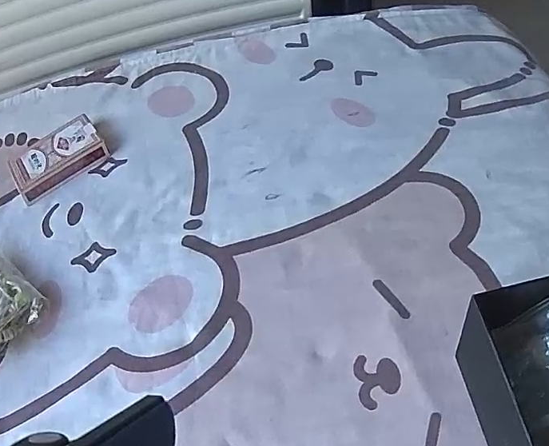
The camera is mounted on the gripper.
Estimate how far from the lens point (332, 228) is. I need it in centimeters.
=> 43.0
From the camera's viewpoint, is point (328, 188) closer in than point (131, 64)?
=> Yep
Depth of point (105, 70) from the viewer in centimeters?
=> 59.6
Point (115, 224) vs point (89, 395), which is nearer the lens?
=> point (89, 395)
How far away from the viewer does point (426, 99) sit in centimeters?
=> 51.5
